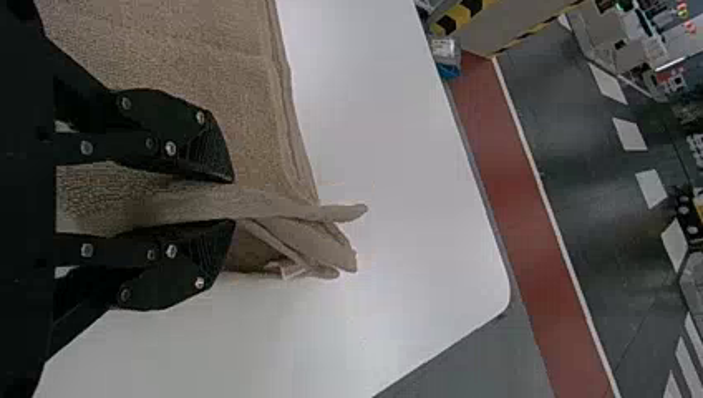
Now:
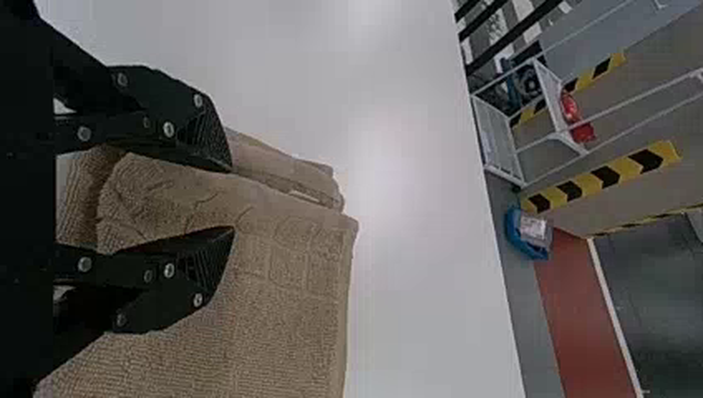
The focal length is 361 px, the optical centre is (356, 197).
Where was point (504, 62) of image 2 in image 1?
out of view
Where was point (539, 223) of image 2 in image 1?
[448, 42]
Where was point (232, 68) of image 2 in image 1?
out of view
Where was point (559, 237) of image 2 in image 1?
[468, 59]
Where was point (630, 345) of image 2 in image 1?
[530, 142]
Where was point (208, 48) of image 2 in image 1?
out of view
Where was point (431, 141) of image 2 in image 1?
out of view
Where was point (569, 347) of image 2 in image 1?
[483, 149]
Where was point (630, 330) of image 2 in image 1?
[530, 131]
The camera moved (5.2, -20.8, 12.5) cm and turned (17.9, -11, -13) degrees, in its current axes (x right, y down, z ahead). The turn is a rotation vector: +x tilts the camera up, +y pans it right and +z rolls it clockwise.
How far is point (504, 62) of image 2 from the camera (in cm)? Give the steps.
Same point in image 1: out of view, so can't triangulate
Depth by eye ≈ 276.6 cm
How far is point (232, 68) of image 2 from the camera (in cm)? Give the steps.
Same point in image 1: out of view, so can't triangulate
Depth by eye ≈ 35.4 cm
